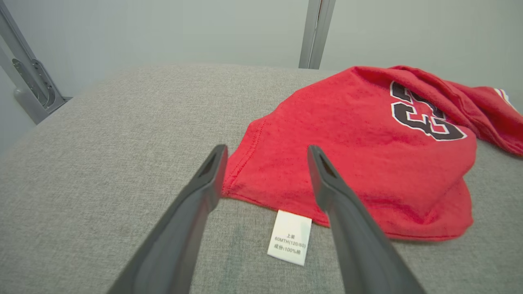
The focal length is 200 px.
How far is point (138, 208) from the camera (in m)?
0.155
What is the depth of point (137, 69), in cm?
36.7
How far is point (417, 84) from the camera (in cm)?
23.2
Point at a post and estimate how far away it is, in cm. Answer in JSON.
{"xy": [314, 36], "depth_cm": 63.0}
